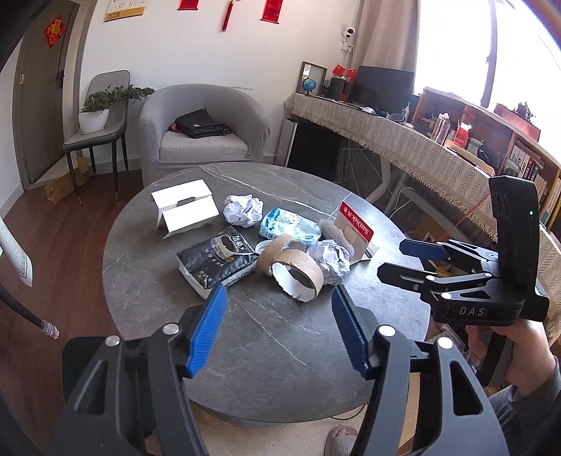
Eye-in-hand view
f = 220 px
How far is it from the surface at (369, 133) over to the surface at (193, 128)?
roughly 96.4 centimetres

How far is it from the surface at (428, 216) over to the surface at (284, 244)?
roughly 110.8 centimetres

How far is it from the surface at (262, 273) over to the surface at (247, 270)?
roughly 2.6 centimetres

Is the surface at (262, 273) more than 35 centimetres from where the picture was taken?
no

